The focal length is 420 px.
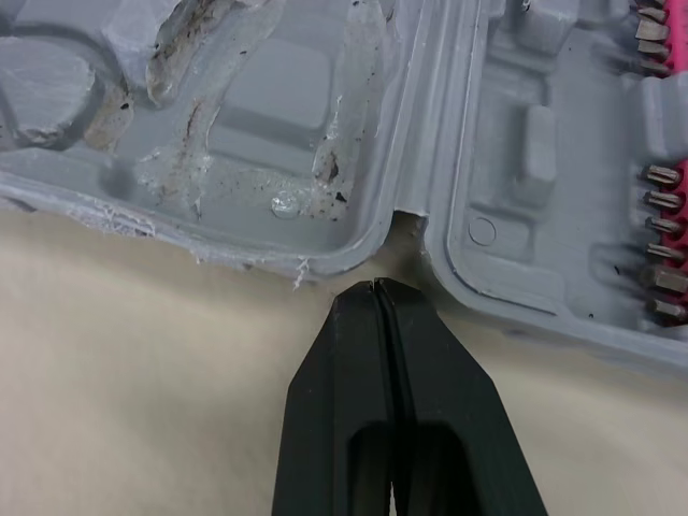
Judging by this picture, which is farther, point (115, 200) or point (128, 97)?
point (128, 97)

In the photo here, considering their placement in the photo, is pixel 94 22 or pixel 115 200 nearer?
pixel 115 200

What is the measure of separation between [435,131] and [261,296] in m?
0.057

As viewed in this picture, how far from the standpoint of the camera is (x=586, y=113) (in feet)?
0.412

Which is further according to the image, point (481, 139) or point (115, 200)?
point (481, 139)

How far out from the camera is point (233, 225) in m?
0.104

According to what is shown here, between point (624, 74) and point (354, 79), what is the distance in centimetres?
8.7

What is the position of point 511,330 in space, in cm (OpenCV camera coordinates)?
(3.9, 1.6, 9.7)

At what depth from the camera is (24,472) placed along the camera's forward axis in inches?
3.47

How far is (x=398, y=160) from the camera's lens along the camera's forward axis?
9.6 cm

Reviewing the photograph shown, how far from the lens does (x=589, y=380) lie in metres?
0.103

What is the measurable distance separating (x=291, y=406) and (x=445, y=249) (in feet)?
0.151

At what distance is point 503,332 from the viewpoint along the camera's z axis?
100 mm

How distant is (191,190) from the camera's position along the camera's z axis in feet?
0.343

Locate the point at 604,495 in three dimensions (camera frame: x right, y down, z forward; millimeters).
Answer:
(60, 53, 95)

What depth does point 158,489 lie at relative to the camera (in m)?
0.089

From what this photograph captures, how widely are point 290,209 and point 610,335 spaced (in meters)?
0.078
